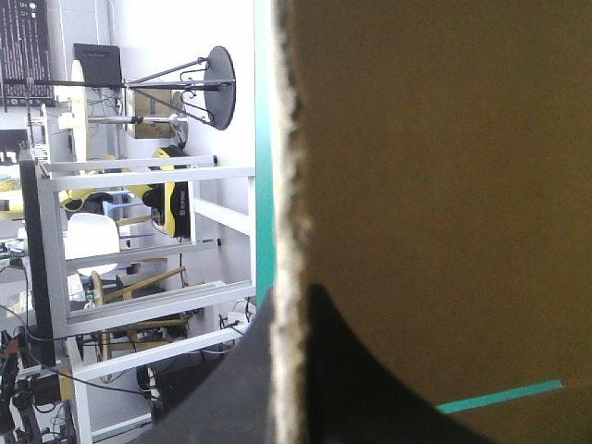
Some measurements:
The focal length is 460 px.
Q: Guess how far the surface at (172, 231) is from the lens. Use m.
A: 3.2 metres
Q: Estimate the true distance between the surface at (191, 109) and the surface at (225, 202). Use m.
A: 0.8 metres
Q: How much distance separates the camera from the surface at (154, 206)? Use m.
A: 3.3 metres
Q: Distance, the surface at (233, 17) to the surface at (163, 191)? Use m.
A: 1.4 metres
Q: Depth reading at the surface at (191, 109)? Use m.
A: 3.0 metres
